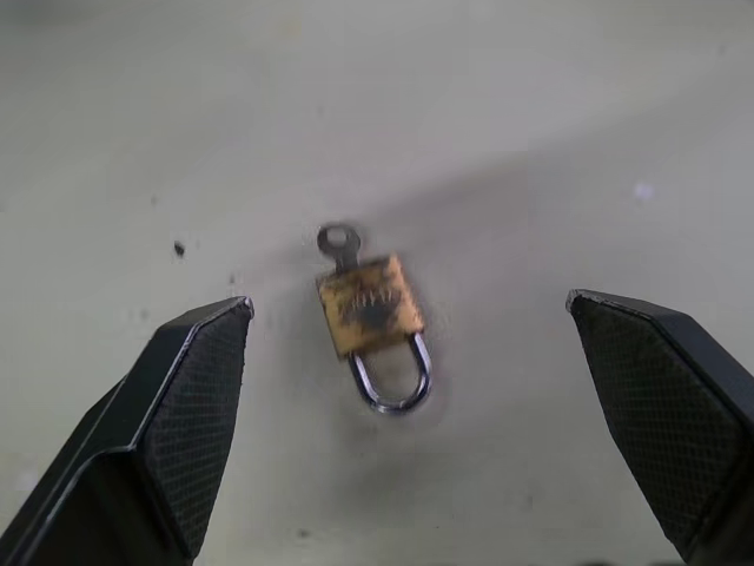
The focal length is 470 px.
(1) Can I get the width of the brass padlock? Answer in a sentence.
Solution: To fit around the brass padlock, the fingers should spread 22 mm.
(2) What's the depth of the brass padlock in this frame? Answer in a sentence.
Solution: In camera coordinates, the brass padlock has a depth of 116 mm.
